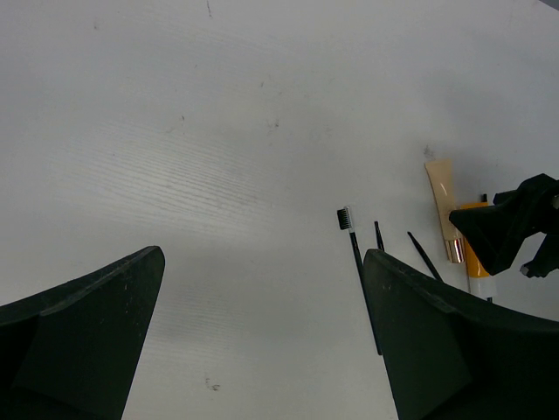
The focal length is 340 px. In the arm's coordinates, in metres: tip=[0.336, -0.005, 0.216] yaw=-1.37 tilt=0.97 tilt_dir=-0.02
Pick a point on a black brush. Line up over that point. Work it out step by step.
Black brush: at (344, 214)
Where the gripper would land: (210, 242)
Gap right in the picture ≈ 0.144 m
Gap up in the picture ≈ 0.031 m
Picture right, in the arm's axes = (cos(yaw), sin(yaw)) = (cos(-1.37), sin(-1.37)) = (0.199, -0.980)
Picture up, in the arm's axes = (-sin(yaw), cos(yaw)) = (0.980, 0.199)
Move = gap right × picture right + gap up × picture up = 0.144 × (0.199, -0.980) + 0.031 × (0.980, 0.199) = (0.059, -0.135) m
Goal = tip + move = (0.336, -0.005) + (0.059, -0.135) = (0.395, -0.140) m
Length of the move = √(0.059² + (-0.135)²) = 0.147 m
Lined up before moving (within 0.02 m)? 0.147 ≥ 0.02, so no
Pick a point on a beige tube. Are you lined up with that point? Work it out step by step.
Beige tube: at (439, 170)
Where the gripper would land: (210, 242)
Gap right in the picture ≈ 0.270 m
Gap up in the picture ≈ 0.087 m
Picture right, in the arm's axes = (cos(yaw), sin(yaw)) = (cos(-1.37), sin(-1.37)) = (0.199, -0.980)
Picture up, in the arm's axes = (-sin(yaw), cos(yaw)) = (0.980, 0.199)
Move = gap right × picture right + gap up × picture up = 0.270 × (0.199, -0.980) + 0.087 × (0.980, 0.199) = (0.139, -0.247) m
Goal = tip + move = (0.336, -0.005) + (0.139, -0.247) = (0.475, -0.252) m
Length of the move = √(0.139² + (-0.247)²) = 0.283 m
Lined up (within 0.02 m)? 0.283 ≥ 0.02, so no
